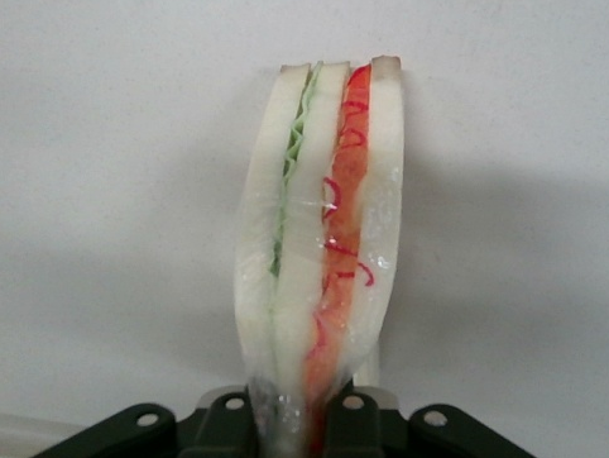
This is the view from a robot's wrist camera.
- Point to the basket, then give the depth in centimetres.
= not visible
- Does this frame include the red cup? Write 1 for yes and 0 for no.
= 0
- Judging by depth only, is the spot at x=451, y=24 nearer to the viewer than the sandwich? Write 1 for yes and 0 for no.
= 0
